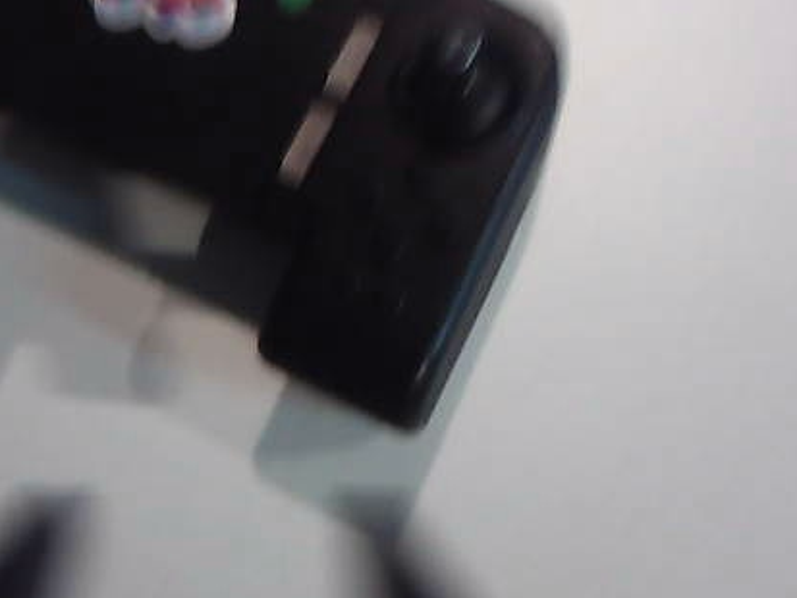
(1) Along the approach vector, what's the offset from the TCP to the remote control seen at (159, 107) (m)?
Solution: About 0.136 meters.
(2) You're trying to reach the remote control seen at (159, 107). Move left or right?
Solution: Left.
